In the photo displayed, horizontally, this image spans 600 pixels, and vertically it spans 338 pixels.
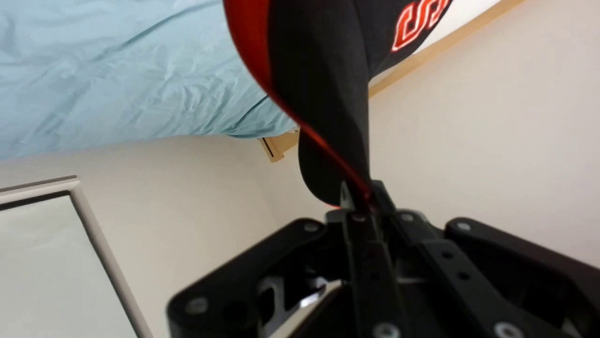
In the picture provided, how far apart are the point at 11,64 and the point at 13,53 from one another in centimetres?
2.6

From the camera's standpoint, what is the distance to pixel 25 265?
114.6 cm

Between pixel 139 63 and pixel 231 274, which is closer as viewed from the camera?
pixel 231 274

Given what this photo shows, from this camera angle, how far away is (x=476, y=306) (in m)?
0.08

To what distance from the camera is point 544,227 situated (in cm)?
144.3

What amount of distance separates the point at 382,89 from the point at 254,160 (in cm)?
81.7

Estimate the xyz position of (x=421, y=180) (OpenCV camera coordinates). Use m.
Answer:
(0.558, 0.049, 1.616)

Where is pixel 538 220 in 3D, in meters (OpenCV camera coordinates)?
(0.994, 0.212, 1.447)

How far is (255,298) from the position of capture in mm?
92

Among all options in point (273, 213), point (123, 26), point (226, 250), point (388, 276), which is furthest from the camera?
point (273, 213)

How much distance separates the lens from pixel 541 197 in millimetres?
1430

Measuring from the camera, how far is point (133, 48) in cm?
69.8

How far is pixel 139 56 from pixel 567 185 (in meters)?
1.58

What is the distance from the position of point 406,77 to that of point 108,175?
1.36 m

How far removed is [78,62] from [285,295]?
0.72m

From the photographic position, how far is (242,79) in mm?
1127

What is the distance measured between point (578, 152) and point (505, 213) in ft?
1.17

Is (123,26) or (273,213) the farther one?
(273,213)

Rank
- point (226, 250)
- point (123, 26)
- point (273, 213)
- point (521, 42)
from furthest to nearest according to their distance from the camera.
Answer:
1. point (273, 213)
2. point (226, 250)
3. point (521, 42)
4. point (123, 26)

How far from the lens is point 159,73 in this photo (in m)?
0.84

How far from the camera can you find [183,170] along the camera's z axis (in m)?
1.70

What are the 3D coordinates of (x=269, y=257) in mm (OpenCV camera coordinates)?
(-10, 26, 103)

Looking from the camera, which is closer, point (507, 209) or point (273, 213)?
point (507, 209)
